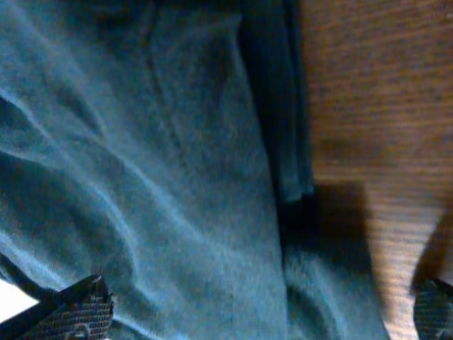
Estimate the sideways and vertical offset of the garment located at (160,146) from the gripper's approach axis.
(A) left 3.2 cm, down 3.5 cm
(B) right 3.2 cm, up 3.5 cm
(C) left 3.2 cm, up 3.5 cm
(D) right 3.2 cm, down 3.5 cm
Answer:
C
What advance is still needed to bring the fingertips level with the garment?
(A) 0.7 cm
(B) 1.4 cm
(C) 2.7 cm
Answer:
C
